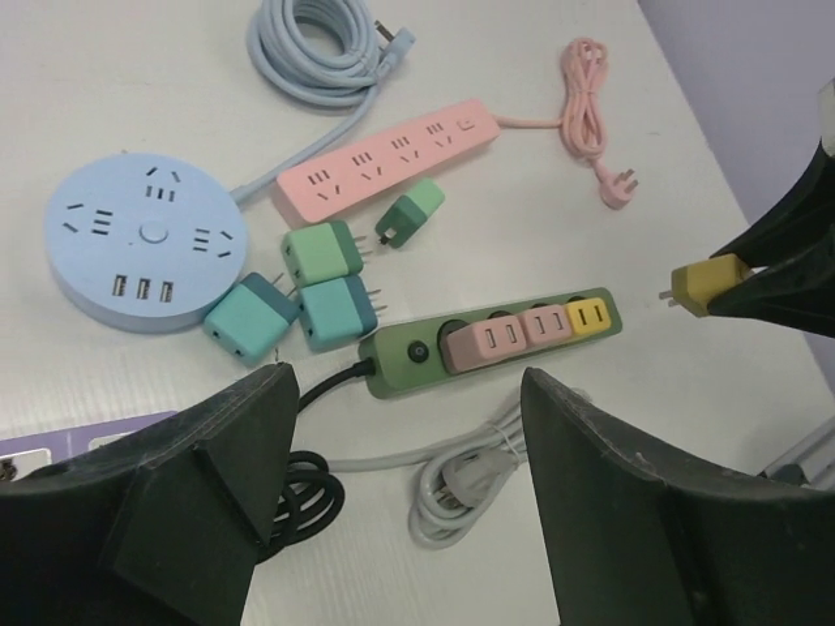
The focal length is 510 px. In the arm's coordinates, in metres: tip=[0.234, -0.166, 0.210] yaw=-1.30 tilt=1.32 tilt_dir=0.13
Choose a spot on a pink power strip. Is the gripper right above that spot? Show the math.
Pink power strip: pixel (320, 188)
Where the gripper would land: (266, 453)
Offset right in the picture ≈ 0.010 m
Offset up in the picture ≈ 0.182 m
Picture right, in the arm's axes = (cos(yaw), sin(yaw)) = (cos(-1.30), sin(-1.30)) = (0.267, -0.964)
Picture up, in the arm's axes = (-sin(yaw), cos(yaw)) = (0.964, 0.267)
Move = offset right * picture right + offset up * picture up = 0.010 * (0.267, -0.964) + 0.182 * (0.964, 0.267) = (0.178, 0.039) m
Target = tip + move = (0.234, -0.166) + (0.178, 0.039) = (0.412, -0.127) m
Distance to move = sqrt(0.178^2 + 0.039^2) = 0.182 m
Lined up (within 0.02 m)? 0.182 >= 0.02, so no
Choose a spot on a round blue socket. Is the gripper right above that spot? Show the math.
Round blue socket: pixel (146, 234)
Where the gripper would land: (266, 453)
Offset right in the picture ≈ -0.089 m
Offset up in the picture ≈ 0.115 m
Picture right, in the arm's axes = (cos(yaw), sin(yaw)) = (cos(-1.30), sin(-1.30)) = (0.267, -0.964)
Picture up, in the arm's axes = (-sin(yaw), cos(yaw)) = (0.964, 0.267)
Move = offset right * picture right + offset up * picture up = -0.089 * (0.267, -0.964) + 0.115 * (0.964, 0.267) = (0.087, 0.117) m
Target = tip + move = (0.234, -0.166) + (0.087, 0.117) = (0.321, -0.049) m
Distance to move = sqrt(0.087^2 + 0.117^2) = 0.146 m
Lined up (within 0.02 m)? 0.146 >= 0.02, so no
